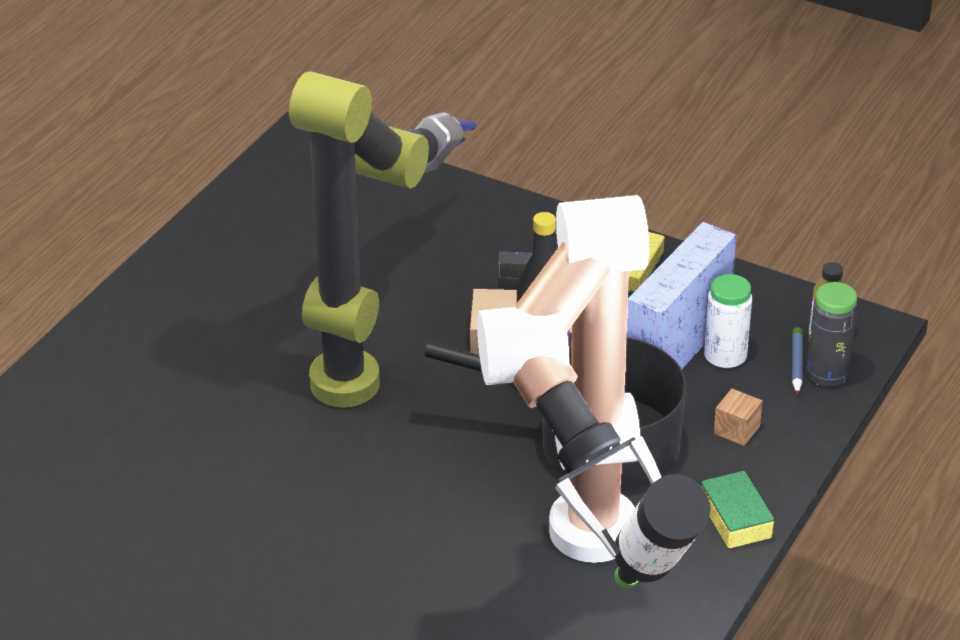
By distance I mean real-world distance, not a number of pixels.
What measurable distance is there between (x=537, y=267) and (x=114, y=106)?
8.419 feet

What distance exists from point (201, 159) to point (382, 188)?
1.722 meters

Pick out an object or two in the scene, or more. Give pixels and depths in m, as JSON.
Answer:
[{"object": "marker", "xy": [797, 358], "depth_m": 3.384}, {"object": "bottle", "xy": [660, 529], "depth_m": 2.573}]

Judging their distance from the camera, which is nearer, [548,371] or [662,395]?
[548,371]

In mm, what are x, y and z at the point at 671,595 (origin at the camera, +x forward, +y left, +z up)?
(3043, -252, -363)

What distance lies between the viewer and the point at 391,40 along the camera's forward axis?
5766 mm

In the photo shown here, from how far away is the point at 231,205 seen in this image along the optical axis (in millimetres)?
3705

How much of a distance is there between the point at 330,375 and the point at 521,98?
2.347 m

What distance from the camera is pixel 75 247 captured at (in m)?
5.127

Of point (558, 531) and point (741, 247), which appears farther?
point (741, 247)

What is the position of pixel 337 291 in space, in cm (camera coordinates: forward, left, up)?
(321.5, 19.8, 4.0)

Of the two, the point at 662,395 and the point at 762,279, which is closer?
the point at 662,395

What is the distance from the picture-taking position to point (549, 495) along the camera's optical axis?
10.463 ft

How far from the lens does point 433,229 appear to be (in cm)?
365.4

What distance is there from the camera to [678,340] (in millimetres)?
3337

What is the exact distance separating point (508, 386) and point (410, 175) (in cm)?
34.7

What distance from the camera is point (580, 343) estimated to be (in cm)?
289.2

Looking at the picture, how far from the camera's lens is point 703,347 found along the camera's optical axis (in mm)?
3429
